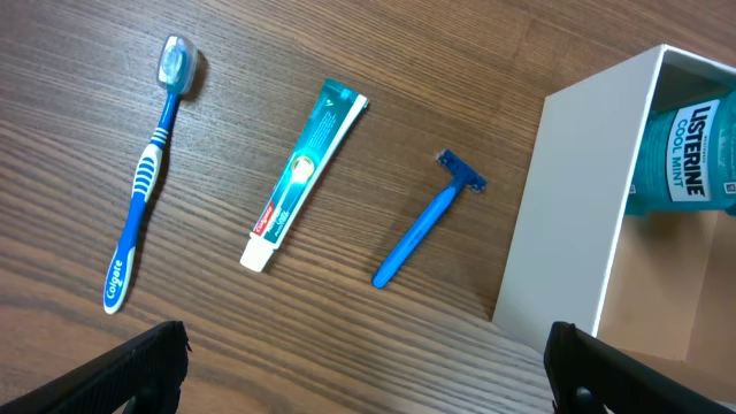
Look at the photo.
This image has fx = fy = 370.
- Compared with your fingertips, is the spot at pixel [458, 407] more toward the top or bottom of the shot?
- The spot at pixel [458, 407] is nearer the bottom of the shot than the fingertips.
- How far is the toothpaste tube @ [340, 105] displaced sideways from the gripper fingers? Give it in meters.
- 0.019m to the left, approximately.
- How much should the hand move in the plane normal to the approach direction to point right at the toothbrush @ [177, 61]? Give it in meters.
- Move 0.121m to the left and 0.052m up.
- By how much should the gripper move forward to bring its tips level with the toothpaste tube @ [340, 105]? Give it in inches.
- That'd be 7.7in.
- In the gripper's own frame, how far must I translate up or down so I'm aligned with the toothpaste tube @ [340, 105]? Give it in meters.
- Move the gripper 0.022m up.
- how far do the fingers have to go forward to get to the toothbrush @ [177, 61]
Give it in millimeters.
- Something like 181mm.
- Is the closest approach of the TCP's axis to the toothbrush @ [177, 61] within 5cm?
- no
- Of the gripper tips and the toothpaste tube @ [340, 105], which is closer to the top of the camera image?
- The toothpaste tube @ [340, 105] is nearer the top of the camera image than the gripper tips.
